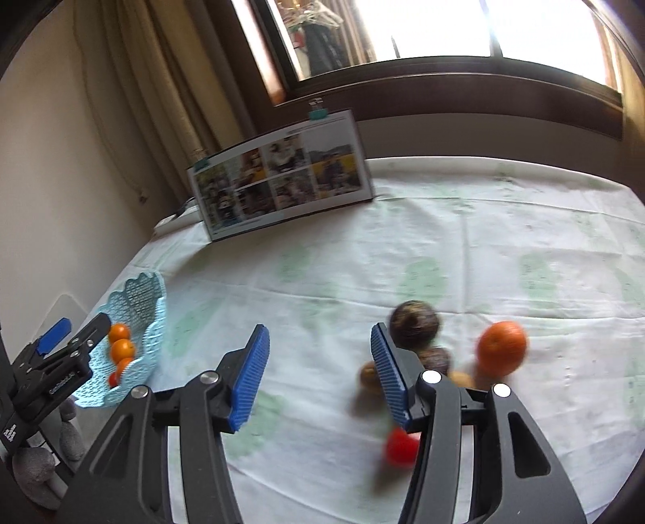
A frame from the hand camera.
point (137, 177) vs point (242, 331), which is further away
I think point (137, 177).
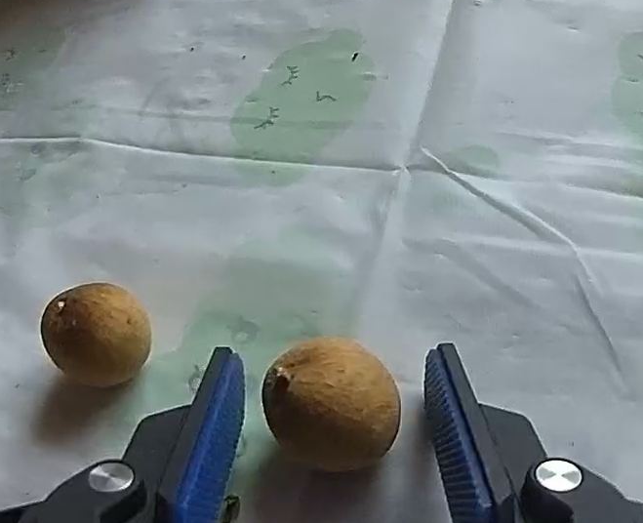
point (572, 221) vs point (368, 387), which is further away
I think point (572, 221).
